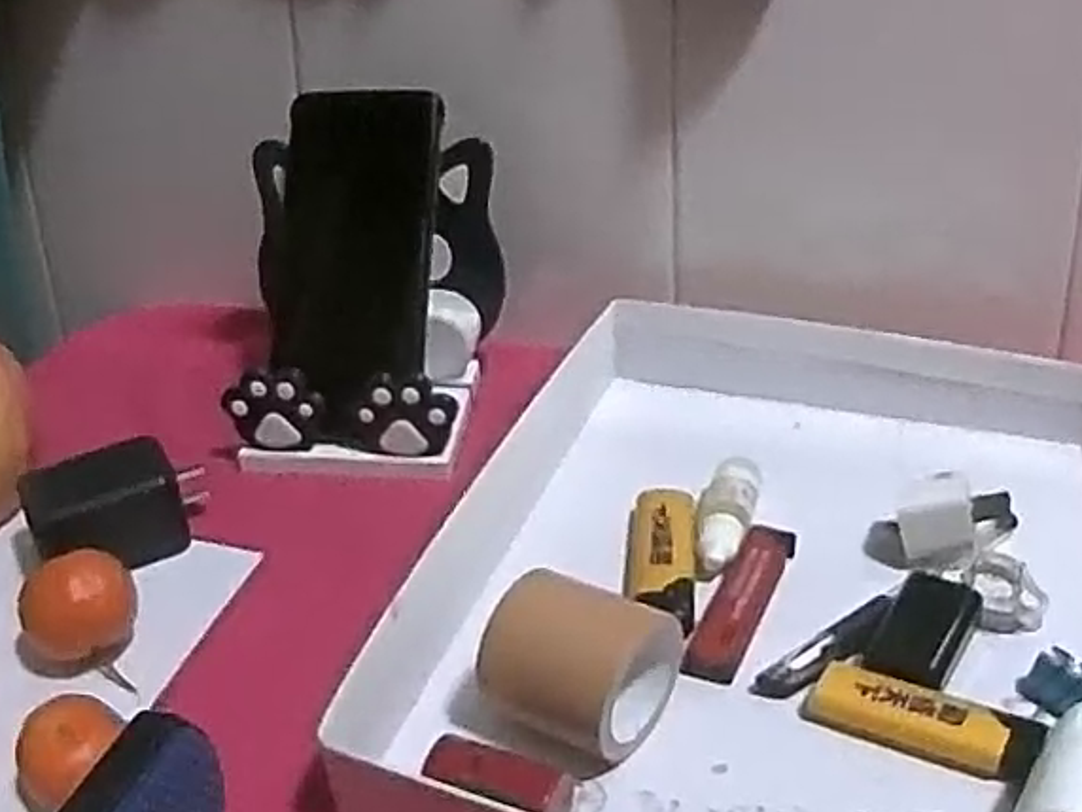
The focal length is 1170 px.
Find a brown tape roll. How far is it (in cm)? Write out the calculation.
Pixel: (574, 663)
Edge pixels: (543, 734), (611, 591)
Apparent size = sqrt((611 - 543)^2 + (734 - 591)^2) = 158 px
True size: about 5.0 cm
Distance = focal length * true size / apparent size = 1170 * 5.0 / 158 = 37.0 cm
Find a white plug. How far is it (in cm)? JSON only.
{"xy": [933, 517], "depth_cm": 44.3}
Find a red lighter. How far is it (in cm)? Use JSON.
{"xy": [744, 602], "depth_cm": 42.1}
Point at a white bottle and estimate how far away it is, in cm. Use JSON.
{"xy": [1075, 792], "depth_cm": 31.0}
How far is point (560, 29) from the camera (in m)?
0.53
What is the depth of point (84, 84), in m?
0.57
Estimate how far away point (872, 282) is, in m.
0.57
